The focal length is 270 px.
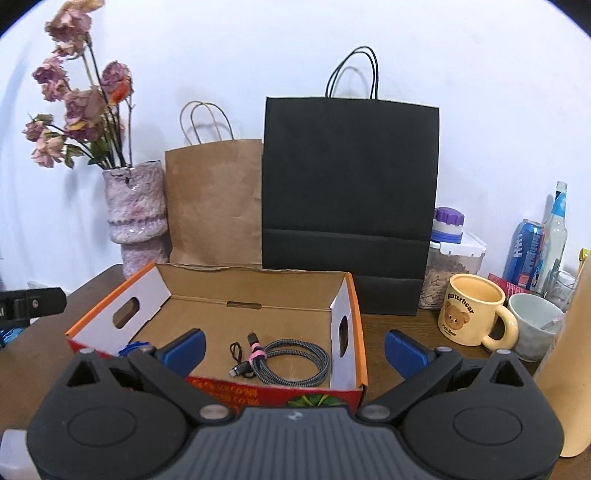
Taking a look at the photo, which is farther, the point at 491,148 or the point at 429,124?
the point at 491,148

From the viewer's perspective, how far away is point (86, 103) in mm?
278

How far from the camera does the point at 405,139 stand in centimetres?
32.6

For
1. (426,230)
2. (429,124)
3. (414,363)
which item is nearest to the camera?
(414,363)

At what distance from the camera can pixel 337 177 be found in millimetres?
367

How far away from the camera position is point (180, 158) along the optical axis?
455 mm

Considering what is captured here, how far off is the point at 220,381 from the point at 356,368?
0.388 ft

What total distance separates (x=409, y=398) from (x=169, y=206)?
1.761 ft

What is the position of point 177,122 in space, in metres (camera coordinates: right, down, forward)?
(-0.242, -0.295, 0.467)

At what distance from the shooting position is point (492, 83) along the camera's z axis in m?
0.335

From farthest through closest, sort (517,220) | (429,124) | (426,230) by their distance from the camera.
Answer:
(517,220) > (426,230) > (429,124)

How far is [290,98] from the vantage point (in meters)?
0.339

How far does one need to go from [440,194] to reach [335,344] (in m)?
0.341

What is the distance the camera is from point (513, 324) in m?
0.276

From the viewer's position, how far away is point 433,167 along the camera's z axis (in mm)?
330

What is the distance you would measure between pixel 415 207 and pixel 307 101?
21.4cm

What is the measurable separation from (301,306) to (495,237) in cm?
42.1

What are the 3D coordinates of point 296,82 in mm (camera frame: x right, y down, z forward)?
(0, -328, 410)

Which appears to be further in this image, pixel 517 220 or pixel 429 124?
pixel 517 220

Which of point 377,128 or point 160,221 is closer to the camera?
point 377,128

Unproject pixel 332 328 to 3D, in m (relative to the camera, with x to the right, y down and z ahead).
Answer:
(0.051, 0.085, 0.377)

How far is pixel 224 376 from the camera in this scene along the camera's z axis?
0.301m

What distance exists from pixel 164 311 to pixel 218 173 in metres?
0.251
